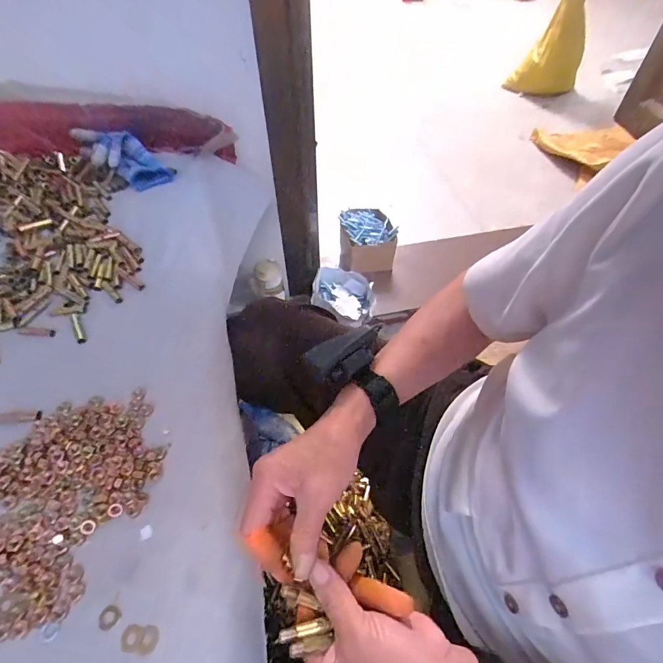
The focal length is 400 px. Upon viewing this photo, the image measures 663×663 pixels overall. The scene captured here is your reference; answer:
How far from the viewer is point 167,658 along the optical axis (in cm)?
31.4

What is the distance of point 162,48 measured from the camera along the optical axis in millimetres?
656

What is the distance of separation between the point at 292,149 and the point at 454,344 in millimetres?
691

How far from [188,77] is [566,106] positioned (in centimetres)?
213.2

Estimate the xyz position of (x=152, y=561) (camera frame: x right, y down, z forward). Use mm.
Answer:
(-156, 200, 344)

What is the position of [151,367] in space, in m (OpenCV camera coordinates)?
(-0.211, 0.042, 0.466)

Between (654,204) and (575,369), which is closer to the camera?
(654,204)

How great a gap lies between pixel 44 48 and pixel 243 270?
570 millimetres

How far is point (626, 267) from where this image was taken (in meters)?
0.221

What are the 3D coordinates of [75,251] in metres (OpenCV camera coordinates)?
(-0.365, -0.115, 0.563)

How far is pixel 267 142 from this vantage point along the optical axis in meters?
0.832

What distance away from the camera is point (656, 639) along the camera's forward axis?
207 millimetres

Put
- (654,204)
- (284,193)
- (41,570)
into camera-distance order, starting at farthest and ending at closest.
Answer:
(284,193), (41,570), (654,204)

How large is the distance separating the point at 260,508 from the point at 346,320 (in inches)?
28.53

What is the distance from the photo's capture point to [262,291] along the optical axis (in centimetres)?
100.5

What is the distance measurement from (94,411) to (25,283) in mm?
232

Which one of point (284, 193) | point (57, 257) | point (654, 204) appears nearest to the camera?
point (654, 204)

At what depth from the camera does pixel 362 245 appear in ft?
3.721

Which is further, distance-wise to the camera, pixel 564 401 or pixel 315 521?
pixel 315 521

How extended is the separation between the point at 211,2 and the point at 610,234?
26.37 inches

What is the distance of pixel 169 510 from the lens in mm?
366

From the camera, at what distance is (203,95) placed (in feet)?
2.471

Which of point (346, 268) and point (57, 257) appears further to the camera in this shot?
point (346, 268)
